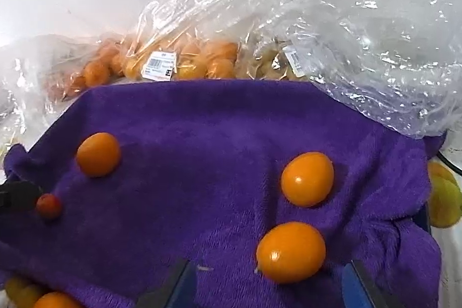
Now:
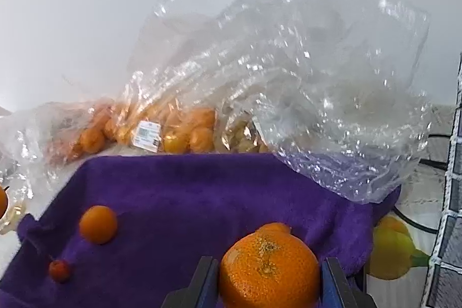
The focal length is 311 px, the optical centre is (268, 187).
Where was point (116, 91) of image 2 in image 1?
[126, 24]
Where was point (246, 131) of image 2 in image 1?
[274, 63]
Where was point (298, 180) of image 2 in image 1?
[337, 112]
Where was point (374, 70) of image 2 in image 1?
[429, 0]
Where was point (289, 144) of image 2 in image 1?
[329, 72]
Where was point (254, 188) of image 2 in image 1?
[284, 120]
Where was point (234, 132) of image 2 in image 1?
[262, 61]
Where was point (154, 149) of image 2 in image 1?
[166, 79]
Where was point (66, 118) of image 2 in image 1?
[69, 50]
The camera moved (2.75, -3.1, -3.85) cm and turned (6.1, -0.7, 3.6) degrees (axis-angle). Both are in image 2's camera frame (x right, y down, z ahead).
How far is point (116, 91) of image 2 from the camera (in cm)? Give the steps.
Match in image 1: (126, 24)
Lens distortion: too large to triangulate
Depth by eye ≈ 47.6 cm
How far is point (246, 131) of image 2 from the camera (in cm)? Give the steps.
Match in image 1: (274, 63)
Lens distortion: too large to triangulate
Depth by eye ≈ 34.1 cm
